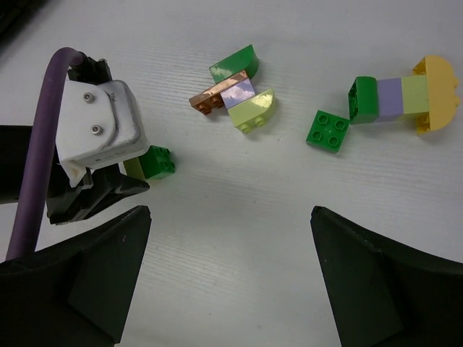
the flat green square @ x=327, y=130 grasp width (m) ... 0.031
